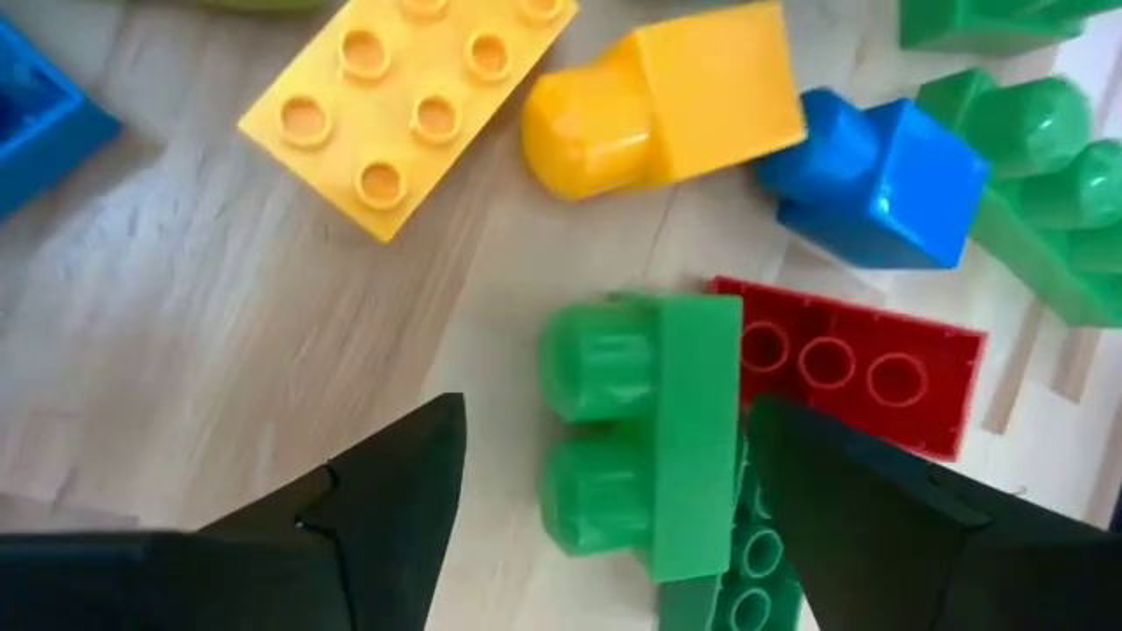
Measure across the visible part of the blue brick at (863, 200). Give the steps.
Real span ~ 4.4 cm
Endpoints: (831, 254), (919, 108)
Span in the image = sqrt((919 - 831)**2 + (254 - 108)**2) = 170 px
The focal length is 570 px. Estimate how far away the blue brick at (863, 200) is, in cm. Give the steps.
Depth = focal length * real span / span in the image = 570 * 4.4 / 170 = 14.8 cm
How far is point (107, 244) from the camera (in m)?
0.104
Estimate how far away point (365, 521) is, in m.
0.063
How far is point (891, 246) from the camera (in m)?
0.152
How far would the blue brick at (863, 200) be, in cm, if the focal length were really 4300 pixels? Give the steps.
Depth = focal length * real span / span in the image = 4300 * 4.4 / 170 = 111.3 cm
